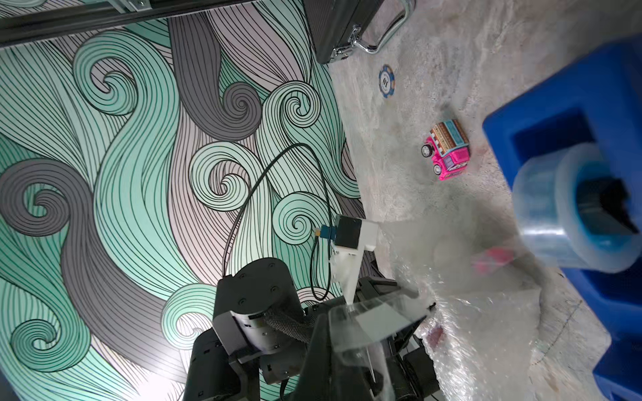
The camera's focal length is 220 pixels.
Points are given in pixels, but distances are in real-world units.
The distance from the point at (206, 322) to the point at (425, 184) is 0.662 m.
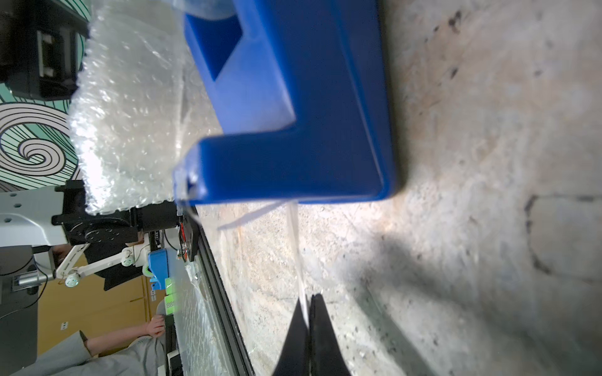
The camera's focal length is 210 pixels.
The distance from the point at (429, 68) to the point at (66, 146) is 0.755 m.
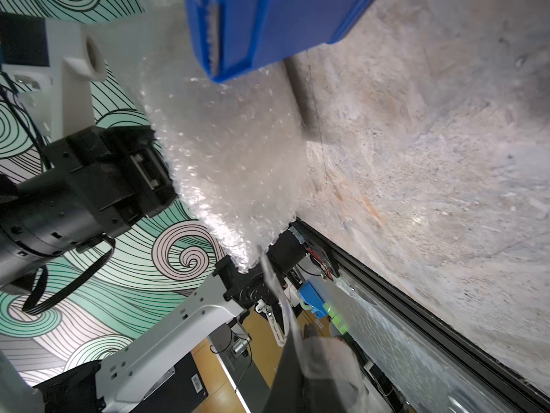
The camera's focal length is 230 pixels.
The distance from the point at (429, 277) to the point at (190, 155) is 0.174 m.
